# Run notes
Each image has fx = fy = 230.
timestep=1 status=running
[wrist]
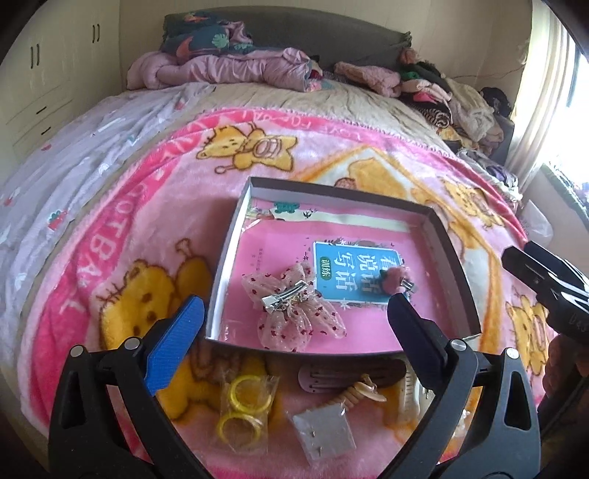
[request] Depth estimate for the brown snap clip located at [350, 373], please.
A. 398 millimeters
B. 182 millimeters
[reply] B
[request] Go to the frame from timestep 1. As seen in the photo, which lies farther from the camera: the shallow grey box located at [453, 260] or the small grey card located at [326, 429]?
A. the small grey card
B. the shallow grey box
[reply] B
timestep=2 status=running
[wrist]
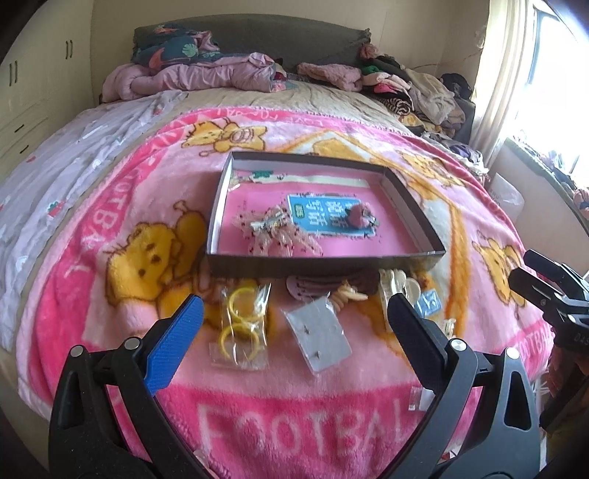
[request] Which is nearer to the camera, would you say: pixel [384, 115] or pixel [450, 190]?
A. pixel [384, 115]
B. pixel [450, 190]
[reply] B
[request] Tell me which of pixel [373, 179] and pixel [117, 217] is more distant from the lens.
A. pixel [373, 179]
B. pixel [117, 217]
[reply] A
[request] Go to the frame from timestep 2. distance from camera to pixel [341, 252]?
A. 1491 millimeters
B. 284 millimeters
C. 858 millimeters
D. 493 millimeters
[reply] B
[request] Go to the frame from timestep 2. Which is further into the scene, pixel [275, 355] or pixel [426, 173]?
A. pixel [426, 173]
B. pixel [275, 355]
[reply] A
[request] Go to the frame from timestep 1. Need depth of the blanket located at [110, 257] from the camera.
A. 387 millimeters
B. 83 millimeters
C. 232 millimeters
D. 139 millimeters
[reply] C
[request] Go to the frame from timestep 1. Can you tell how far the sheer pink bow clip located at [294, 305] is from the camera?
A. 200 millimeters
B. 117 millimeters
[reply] A
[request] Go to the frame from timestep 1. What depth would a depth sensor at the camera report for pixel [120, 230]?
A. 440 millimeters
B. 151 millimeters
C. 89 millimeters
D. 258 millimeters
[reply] D
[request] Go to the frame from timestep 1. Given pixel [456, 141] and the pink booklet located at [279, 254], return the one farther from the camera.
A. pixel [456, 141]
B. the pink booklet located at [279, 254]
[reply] A
